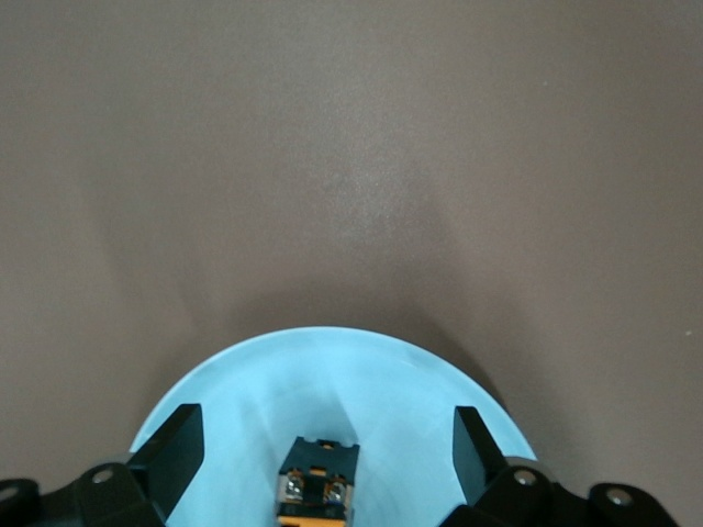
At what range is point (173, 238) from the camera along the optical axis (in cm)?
20.0

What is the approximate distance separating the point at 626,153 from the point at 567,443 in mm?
130

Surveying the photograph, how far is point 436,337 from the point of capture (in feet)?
0.625

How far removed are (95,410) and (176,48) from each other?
0.580ft

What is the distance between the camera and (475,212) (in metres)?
0.190

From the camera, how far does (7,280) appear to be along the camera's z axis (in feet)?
0.675

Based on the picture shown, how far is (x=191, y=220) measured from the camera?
0.654 ft

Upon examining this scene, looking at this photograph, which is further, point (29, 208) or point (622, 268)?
point (29, 208)

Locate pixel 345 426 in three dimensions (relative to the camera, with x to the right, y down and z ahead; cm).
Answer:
(-0.4, 7.0, 18.8)

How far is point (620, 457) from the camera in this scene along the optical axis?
0.184m

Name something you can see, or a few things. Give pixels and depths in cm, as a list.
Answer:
- switch (320, 480): 16.3 cm
- blue plate (330, 373): 18.6 cm

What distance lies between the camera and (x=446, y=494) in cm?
18.2

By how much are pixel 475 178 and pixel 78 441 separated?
0.224 metres

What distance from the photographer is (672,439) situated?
18.3 cm

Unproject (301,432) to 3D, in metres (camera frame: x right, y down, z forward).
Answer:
(-0.024, 0.073, 0.189)

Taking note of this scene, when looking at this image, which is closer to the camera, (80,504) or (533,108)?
(80,504)

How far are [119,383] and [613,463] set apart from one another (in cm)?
22.8
